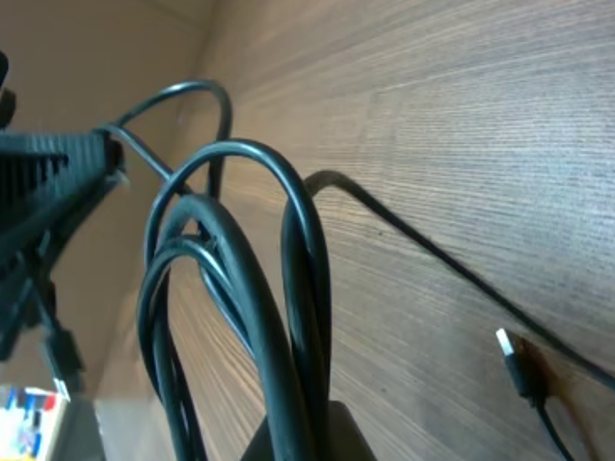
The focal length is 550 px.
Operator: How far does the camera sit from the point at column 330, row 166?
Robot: 41.1 centimeters.
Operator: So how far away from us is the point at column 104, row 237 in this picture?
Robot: 91.0 centimeters.
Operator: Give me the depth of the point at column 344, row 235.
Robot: 37.0 centimeters.
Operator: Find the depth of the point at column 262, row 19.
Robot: 66.2 centimeters.
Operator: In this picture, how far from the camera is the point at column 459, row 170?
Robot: 28.7 centimeters.
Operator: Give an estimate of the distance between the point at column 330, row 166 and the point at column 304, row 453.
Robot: 35.0 centimeters.
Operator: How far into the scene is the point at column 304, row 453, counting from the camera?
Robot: 7.0 centimeters.
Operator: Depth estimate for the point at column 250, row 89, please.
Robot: 62.5 centimeters.
